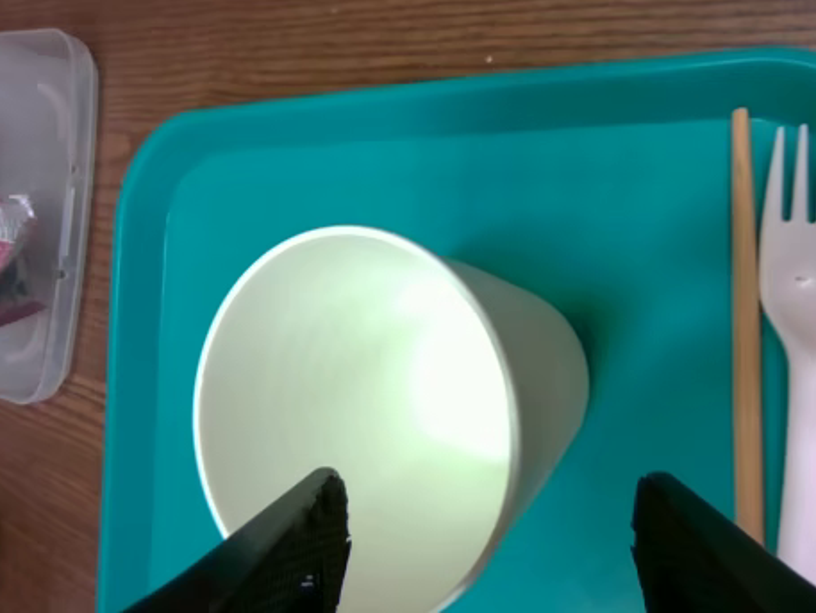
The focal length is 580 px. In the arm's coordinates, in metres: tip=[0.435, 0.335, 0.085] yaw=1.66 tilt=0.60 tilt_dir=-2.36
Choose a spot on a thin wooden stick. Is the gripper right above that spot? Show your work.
Thin wooden stick: at (747, 290)
Where the gripper would land: (607, 410)
Gap right in the image ~ 0.039 m
Gap up in the image ~ 0.036 m
Image right, in the arm's axes = (cos(yaw), sin(yaw)) = (cos(1.66), sin(1.66)) = (-0.089, 0.996)
Image up, in the arm's axes = (-sin(yaw), cos(yaw)) = (-0.996, -0.089)
Move = gap right * image right + gap up * image up = 0.039 * (-0.089, 0.996) + 0.036 * (-0.996, -0.089) = (-0.039, 0.036) m
Goal = tip + move = (0.435, 0.335) + (-0.039, 0.036) = (0.396, 0.371) m
Length of the move = sqrt((-0.039)**2 + 0.036**2) = 0.053 m
Lined up (within 0.02 m)? 0.053 >= 0.02, so no
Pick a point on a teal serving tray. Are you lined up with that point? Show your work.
Teal serving tray: at (549, 172)
Where the gripper would land: (607, 410)
Gap right in the image ~ -0.018 m
Gap up in the image ~ 0.074 m
Image right, in the arm's axes = (cos(yaw), sin(yaw)) = (cos(1.66), sin(1.66)) = (-0.089, 0.996)
Image up, in the arm's axes = (-sin(yaw), cos(yaw)) = (-0.996, -0.089)
Move = gap right * image right + gap up * image up = -0.018 * (-0.089, 0.996) + 0.074 * (-0.996, -0.089) = (-0.072, -0.025) m
Goal = tip + move = (0.435, 0.335) + (-0.072, -0.025) = (0.363, 0.310) m
Length of the move = sqrt((-0.072)**2 + (-0.025)**2) = 0.076 m
Lined up (within 0.02 m)? 0.076 >= 0.02, so no
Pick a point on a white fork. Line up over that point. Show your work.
White fork: at (813, 252)
Where the gripper would land: (607, 410)
Gap right in the image ~ 0.054 m
Gap up in the image ~ 0.045 m
Image right, in the arm's axes = (cos(yaw), sin(yaw)) = (cos(1.66), sin(1.66)) = (-0.089, 0.996)
Image up, in the arm's axes = (-sin(yaw), cos(yaw)) = (-0.996, -0.089)
Move = gap right * image right + gap up * image up = 0.054 * (-0.089, 0.996) + 0.045 * (-0.996, -0.089) = (-0.050, 0.050) m
Goal = tip + move = (0.435, 0.335) + (-0.050, 0.050) = (0.385, 0.385) m
Length of the move = sqrt((-0.050)**2 + 0.050**2) = 0.071 m
Lined up to begin with (within 0.02 m)? 0.071 >= 0.02, so no
